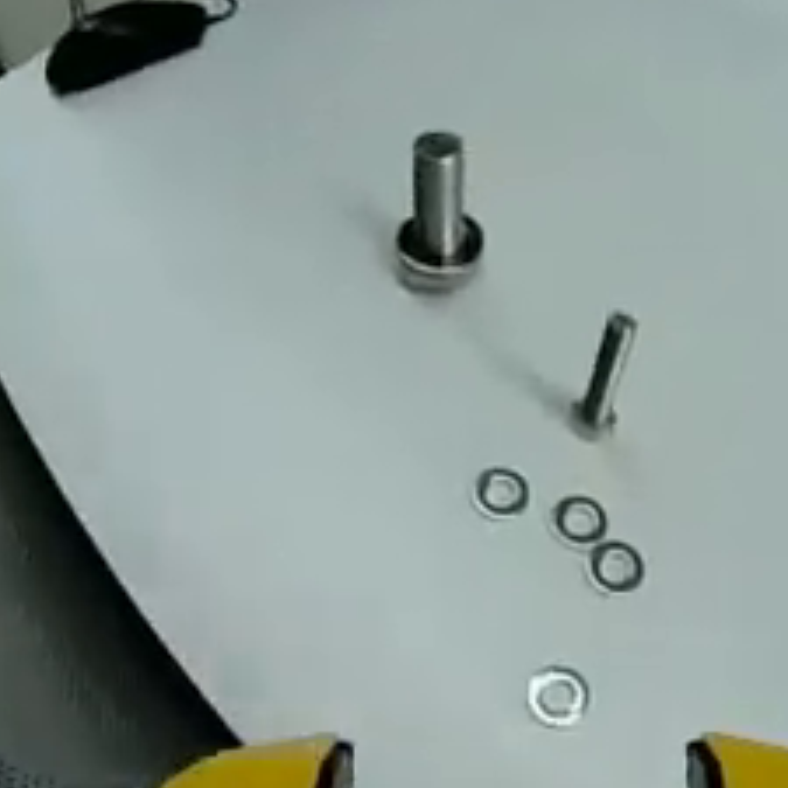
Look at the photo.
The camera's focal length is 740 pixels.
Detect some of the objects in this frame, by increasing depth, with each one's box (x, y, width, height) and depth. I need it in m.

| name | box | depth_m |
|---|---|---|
| metal washer | [525, 665, 63, 63] | 0.220 |
| metal washer | [588, 539, 56, 56] | 0.242 |
| metal washer | [550, 494, 59, 56] | 0.252 |
| metal washer | [473, 466, 59, 52] | 0.256 |
| small metal bolt | [571, 312, 66, 126] | 0.264 |

